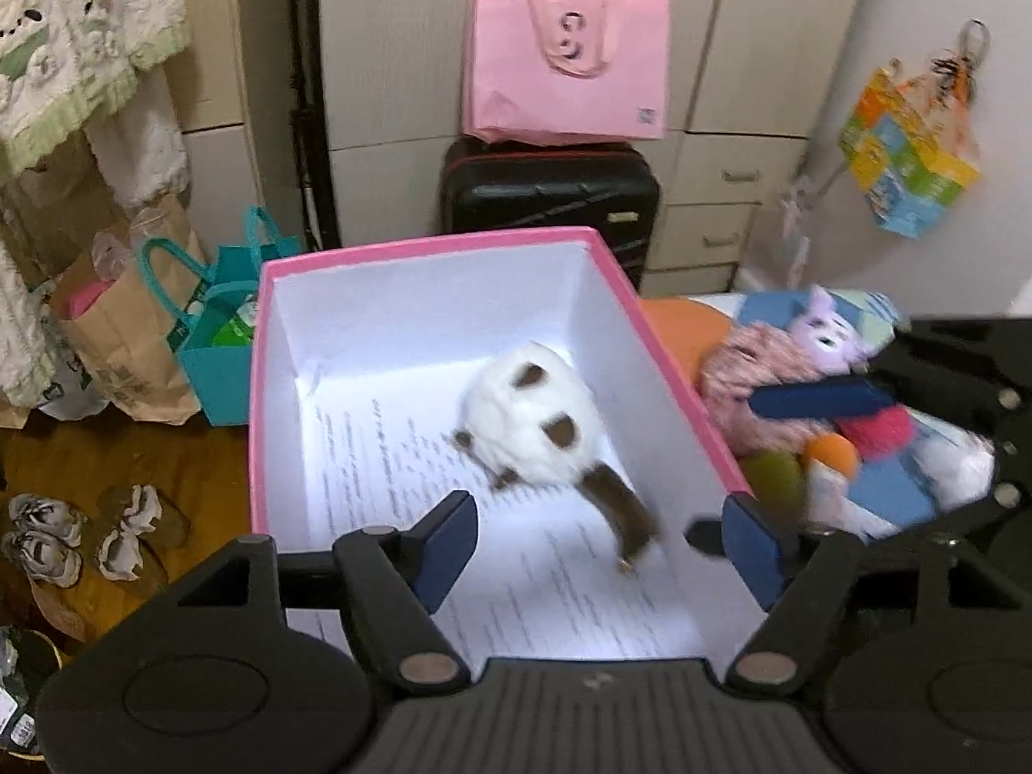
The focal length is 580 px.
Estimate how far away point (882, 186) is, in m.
0.908
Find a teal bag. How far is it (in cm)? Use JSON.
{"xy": [218, 370], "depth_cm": 77.2}
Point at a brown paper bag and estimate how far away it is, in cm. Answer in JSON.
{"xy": [119, 335], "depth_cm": 69.8}
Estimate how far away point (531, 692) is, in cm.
5.4
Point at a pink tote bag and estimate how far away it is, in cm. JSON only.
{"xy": [564, 65], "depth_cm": 80.8}
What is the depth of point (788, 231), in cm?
127.5
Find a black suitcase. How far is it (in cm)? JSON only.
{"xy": [495, 186], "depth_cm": 84.8}
